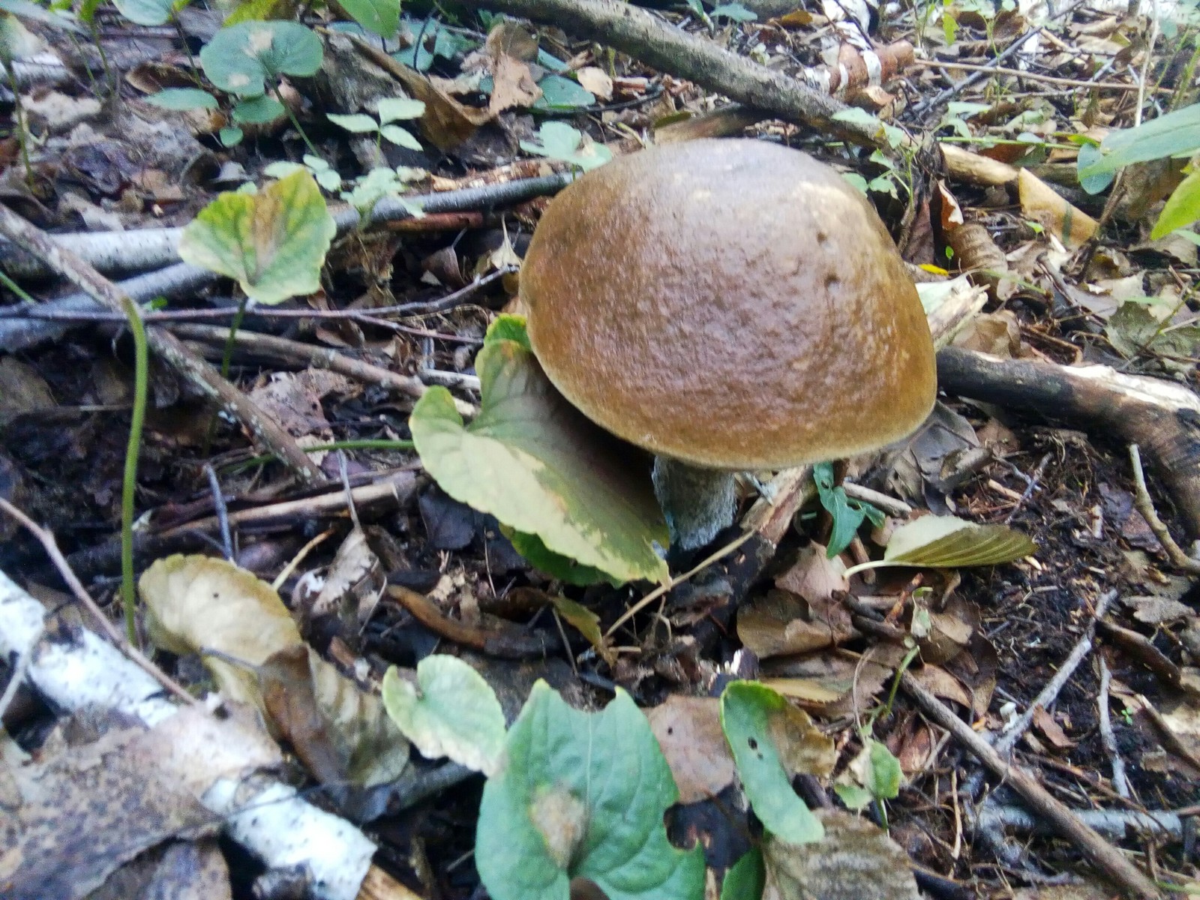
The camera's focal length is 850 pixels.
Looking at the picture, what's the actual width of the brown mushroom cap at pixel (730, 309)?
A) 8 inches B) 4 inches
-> B)
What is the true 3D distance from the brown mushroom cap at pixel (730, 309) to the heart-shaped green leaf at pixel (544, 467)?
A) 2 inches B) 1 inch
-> A)
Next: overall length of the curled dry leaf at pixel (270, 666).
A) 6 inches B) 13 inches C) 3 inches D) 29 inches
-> C)
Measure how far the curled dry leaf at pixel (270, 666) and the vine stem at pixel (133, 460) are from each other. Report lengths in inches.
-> 2 inches
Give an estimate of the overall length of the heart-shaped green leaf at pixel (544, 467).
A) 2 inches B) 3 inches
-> B)
